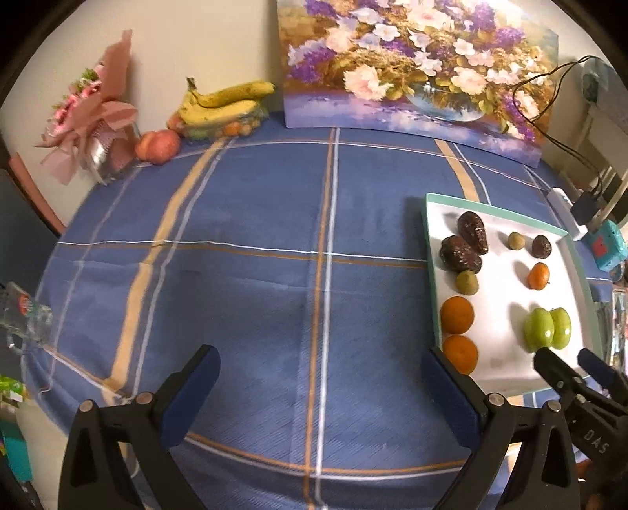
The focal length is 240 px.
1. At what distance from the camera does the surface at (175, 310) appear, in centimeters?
22.4
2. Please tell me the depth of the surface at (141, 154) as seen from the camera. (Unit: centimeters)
36.8
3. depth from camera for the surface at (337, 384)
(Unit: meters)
0.187
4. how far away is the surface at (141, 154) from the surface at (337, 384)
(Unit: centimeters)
55.9
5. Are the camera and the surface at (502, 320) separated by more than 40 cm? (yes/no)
no
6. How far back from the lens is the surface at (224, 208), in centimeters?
29.1
